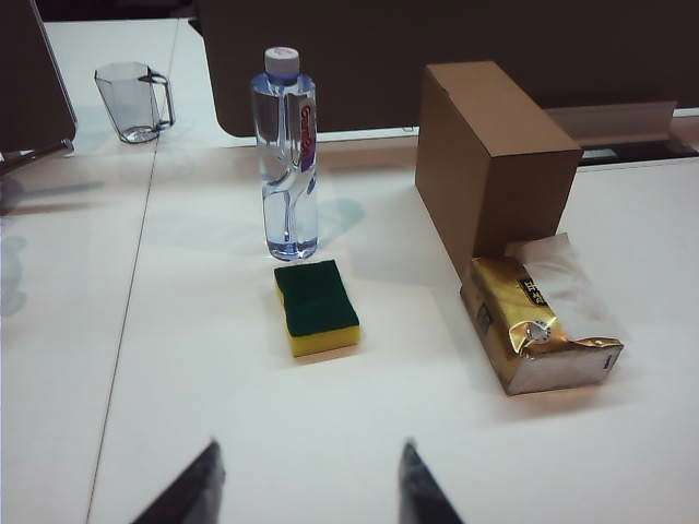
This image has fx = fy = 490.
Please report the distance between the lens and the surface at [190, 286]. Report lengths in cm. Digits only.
55.9

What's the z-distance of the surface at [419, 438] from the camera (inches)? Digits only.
16.8

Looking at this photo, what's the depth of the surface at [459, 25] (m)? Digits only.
0.741

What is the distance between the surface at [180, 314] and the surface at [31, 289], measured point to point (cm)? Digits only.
17.4

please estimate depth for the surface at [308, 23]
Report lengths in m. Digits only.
0.697

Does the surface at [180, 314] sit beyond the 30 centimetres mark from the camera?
yes

